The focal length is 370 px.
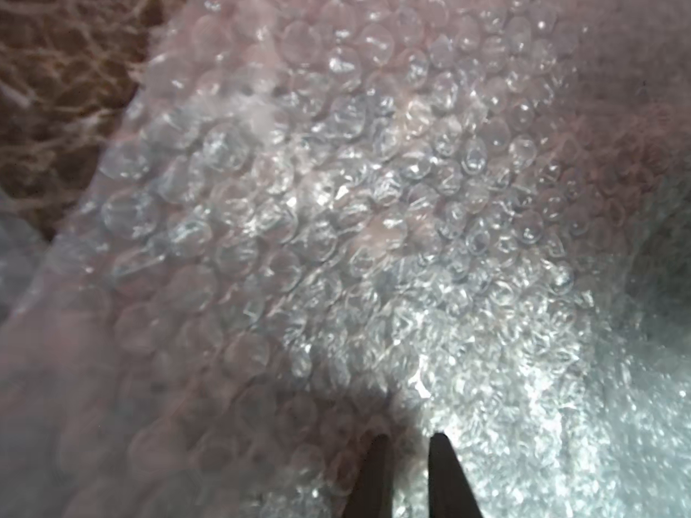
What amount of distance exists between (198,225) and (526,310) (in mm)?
93

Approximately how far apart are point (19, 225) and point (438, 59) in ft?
0.34

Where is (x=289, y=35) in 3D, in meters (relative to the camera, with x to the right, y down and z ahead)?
(-0.013, -0.052, 0.094)

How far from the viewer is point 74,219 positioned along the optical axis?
0.08 meters

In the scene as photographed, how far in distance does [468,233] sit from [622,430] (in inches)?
3.49

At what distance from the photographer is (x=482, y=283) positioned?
4.20 inches

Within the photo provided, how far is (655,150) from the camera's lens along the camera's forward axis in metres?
0.13

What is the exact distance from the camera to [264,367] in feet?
0.30

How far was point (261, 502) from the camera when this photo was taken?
92mm

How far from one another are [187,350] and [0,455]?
33mm

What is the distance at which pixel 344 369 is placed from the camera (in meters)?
0.10

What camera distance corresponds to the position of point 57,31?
84 mm

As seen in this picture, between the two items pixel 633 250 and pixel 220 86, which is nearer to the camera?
pixel 220 86

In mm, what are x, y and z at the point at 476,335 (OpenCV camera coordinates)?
(39, 21, 106)

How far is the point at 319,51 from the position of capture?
9.6 cm

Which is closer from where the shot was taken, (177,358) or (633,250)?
(177,358)

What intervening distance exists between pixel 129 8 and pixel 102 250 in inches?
1.92

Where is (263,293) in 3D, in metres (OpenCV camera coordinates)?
(-0.018, 0.007, 0.092)

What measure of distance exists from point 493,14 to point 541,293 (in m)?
0.08

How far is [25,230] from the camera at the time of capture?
0.08 metres
